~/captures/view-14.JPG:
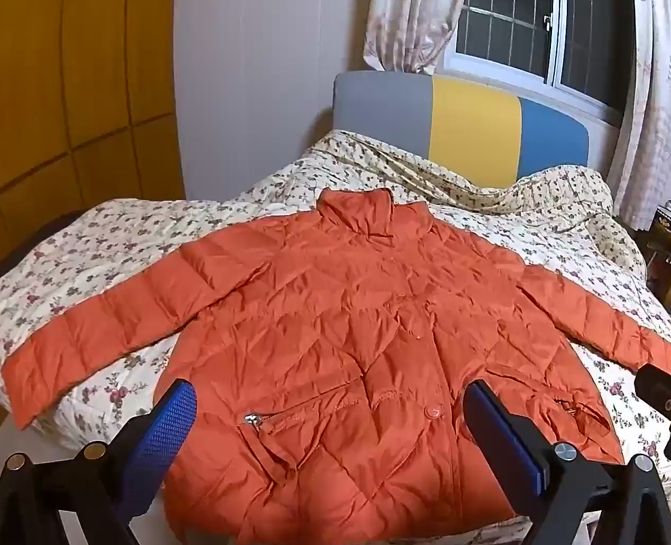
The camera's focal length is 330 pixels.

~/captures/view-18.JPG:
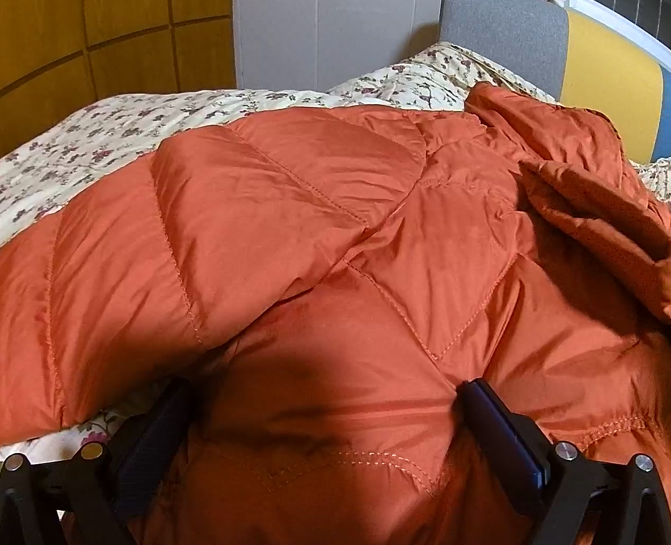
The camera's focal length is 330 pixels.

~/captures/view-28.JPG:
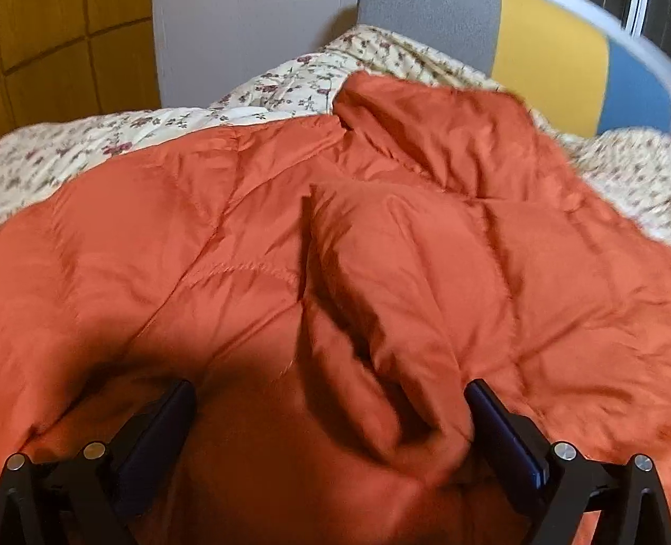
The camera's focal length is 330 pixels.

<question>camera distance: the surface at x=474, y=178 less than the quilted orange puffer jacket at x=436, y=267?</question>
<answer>no</answer>
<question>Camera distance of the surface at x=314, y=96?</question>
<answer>45.0 cm</answer>
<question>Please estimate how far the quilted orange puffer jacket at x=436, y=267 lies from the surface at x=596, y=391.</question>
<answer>9.7 cm</answer>
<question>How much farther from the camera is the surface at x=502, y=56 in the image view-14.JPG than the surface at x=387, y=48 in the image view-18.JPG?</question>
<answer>20.6 cm</answer>
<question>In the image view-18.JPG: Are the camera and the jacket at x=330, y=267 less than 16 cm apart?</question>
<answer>yes</answer>
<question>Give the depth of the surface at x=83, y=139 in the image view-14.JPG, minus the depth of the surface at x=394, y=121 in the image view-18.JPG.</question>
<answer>75.0 cm</answer>
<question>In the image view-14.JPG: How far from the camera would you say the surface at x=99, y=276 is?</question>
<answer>49.9 cm</answer>
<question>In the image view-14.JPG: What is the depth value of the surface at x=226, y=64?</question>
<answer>141.4 cm</answer>
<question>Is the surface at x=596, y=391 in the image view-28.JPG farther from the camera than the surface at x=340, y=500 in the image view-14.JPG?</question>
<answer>no</answer>
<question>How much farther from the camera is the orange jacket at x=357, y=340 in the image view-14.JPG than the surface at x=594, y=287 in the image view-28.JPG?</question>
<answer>20.2 cm</answer>
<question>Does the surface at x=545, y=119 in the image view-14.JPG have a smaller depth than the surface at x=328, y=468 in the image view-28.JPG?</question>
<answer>no</answer>
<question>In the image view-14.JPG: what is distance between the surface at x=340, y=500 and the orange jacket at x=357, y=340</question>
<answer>17.5 cm</answer>
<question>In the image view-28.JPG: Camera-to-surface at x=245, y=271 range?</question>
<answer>12.1 cm</answer>
